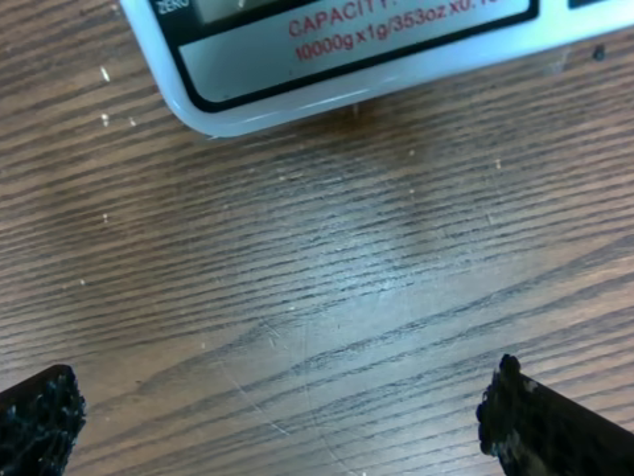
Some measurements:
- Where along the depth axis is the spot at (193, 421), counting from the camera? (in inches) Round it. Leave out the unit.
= 6
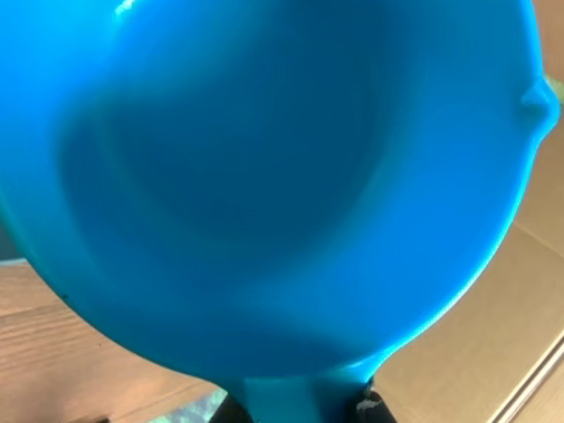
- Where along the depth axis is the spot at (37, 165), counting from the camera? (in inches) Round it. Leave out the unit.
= 4
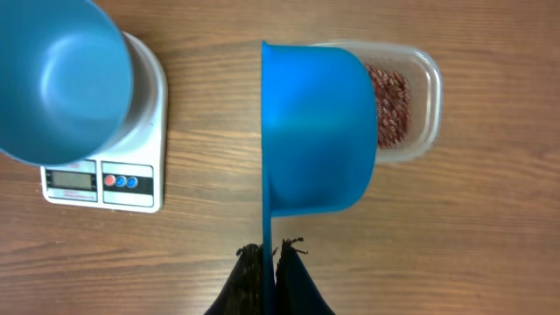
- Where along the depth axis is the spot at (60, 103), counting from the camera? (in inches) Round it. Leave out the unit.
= 13
